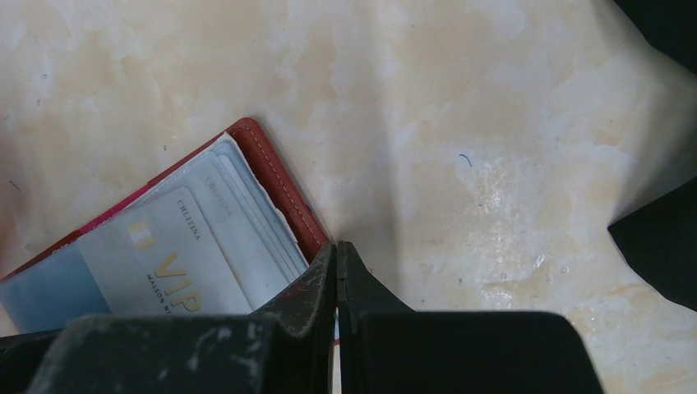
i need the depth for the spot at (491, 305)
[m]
0.148 m.
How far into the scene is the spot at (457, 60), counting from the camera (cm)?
13.5 cm.
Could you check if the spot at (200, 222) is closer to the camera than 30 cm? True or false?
True.
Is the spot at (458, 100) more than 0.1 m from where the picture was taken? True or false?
True.
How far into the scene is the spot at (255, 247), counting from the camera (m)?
0.148 m.
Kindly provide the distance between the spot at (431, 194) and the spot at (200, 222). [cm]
9.6 cm.
